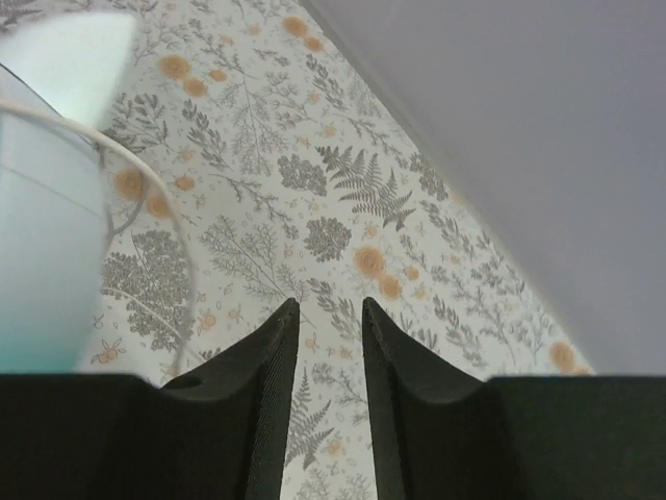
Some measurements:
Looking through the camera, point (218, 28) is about 22.7 in away.
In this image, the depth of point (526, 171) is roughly 20.7 in.
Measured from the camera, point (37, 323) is 3.4 in away.
